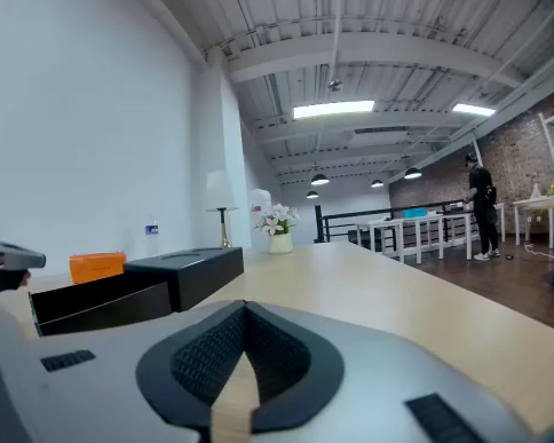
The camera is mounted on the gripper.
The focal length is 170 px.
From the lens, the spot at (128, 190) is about 2.1 feet away.
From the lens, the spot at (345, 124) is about 9.5 feet away.
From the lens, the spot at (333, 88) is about 5.6 feet away.
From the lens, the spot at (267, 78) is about 6.3 feet away.
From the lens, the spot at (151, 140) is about 2.6 feet away.
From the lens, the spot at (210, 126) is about 4.2 feet away.
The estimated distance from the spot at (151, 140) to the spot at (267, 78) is 6.3 feet.
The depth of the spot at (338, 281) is 1.1 feet.
